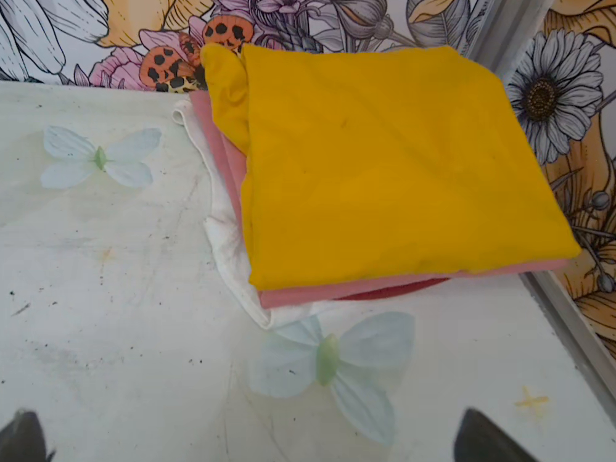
You're trying to reach the dusty pink tee at 309,297. Move left or right? If something is missing from the image, reply 'unknown'.
right
Find a mustard-yellow tee. Give the pixel, then the depth in mm. If something is missing from the image, reply 'unknown'.
372,171, 259 mm
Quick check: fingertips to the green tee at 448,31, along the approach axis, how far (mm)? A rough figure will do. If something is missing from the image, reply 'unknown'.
unknown
Does the white cloth at 225,241 appear on the left or right relative to the tool tip? If something is missing from the image, reply 'unknown'.
left
